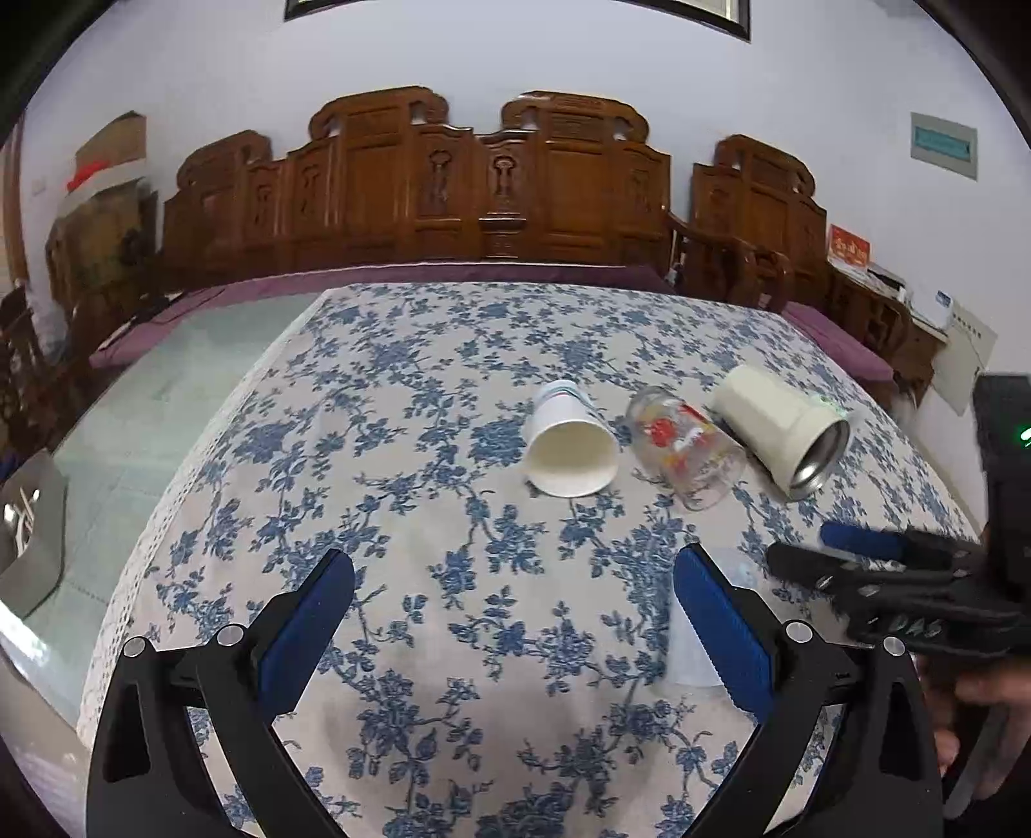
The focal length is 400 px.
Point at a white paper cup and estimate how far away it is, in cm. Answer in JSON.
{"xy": [566, 445], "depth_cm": 28.6}
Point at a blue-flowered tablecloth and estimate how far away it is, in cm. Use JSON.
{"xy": [399, 452], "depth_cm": 33.6}
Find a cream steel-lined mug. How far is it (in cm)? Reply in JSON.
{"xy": [783, 428], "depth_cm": 28.9}
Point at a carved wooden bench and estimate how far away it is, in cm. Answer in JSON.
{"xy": [419, 186], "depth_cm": 113.4}
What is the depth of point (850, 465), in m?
0.349
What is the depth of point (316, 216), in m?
1.145
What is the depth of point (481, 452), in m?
0.341
